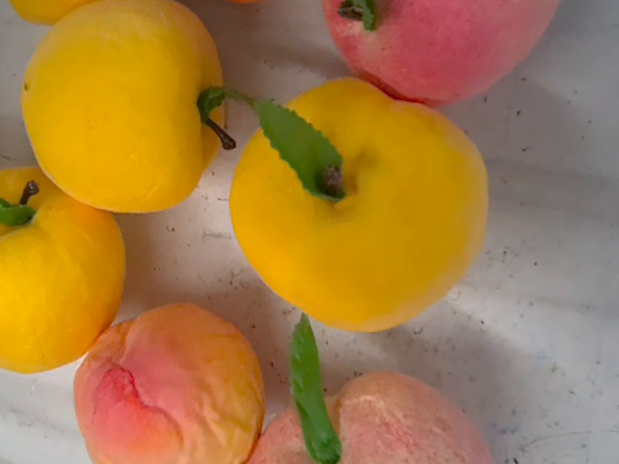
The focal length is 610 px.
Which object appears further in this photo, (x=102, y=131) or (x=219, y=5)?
(x=219, y=5)

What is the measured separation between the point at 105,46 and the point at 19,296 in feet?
0.283

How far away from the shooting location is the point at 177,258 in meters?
0.264

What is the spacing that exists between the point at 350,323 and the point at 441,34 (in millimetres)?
84

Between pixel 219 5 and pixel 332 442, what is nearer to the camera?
pixel 332 442

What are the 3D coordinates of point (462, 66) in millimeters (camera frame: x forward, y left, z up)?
(189, -42, 46)

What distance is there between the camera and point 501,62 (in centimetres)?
19.4

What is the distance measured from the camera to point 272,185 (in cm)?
19.3

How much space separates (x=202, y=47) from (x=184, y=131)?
31 millimetres

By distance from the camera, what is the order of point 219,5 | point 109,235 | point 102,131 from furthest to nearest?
point 219,5
point 109,235
point 102,131

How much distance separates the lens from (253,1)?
0.781 ft

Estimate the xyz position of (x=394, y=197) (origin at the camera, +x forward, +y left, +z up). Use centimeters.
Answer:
(18.3, -2.2, 1.0)

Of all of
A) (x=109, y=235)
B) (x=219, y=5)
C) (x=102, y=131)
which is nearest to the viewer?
(x=102, y=131)

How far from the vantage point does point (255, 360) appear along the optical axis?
23.2 centimetres

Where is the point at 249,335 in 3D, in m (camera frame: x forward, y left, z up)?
(0.258, 0.027, -0.040)

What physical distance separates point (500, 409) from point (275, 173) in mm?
120

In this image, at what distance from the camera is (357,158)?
0.187 m

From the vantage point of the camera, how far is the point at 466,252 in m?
0.193

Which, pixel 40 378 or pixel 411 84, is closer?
pixel 411 84

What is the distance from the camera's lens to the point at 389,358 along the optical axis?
0.249 m

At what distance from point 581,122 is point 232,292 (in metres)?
0.142

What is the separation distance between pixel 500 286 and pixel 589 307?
29 mm

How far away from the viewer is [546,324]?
0.240 m
